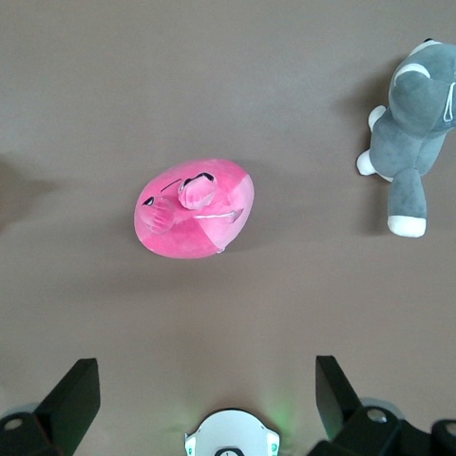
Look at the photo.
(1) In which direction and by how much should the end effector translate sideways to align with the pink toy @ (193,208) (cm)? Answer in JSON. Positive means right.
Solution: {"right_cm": -3.4}
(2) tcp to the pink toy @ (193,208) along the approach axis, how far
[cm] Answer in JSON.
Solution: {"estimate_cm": 30.0}
